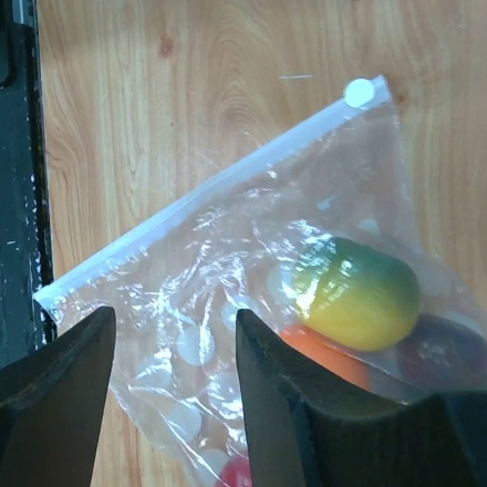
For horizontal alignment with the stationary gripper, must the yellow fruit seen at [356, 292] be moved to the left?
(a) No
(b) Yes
(b)

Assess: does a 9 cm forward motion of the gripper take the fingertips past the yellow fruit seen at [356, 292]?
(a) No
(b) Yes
(b)

